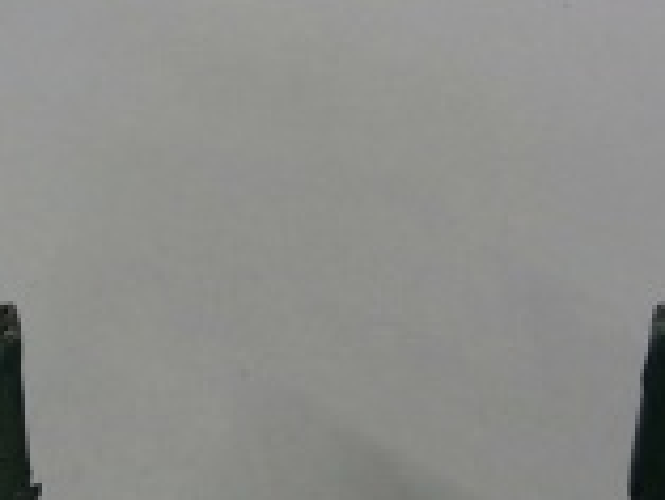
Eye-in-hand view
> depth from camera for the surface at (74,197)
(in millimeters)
Its depth is about 162mm.
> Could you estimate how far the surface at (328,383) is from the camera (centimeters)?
It's 14.7cm away.
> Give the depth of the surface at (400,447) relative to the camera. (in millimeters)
About 142mm.
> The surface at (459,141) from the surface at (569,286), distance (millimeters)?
approx 34mm
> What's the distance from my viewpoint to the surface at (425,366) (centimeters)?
I'd estimate 15.0cm.
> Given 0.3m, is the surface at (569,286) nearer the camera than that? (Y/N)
Y
